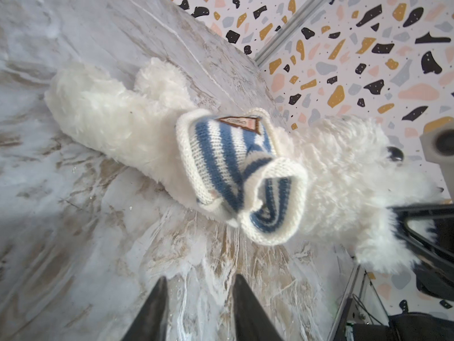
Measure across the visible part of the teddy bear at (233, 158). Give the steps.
Real span ≈ 29.1 cm
Edge pixels: (47, 105), (401, 206)
Span in pixels = √((401 - 47)² + (206 - 105)²) = 368 px
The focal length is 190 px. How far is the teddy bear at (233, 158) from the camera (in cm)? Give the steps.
Depth = focal length · real span / span in pixels = 190 · 29.1 / 368 = 15.0 cm
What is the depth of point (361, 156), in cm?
15.2
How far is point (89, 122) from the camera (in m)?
0.15
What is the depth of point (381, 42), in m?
0.54
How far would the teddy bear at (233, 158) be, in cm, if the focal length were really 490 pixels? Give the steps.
Depth = focal length · real span / span in pixels = 490 · 29.1 / 368 = 38.7 cm
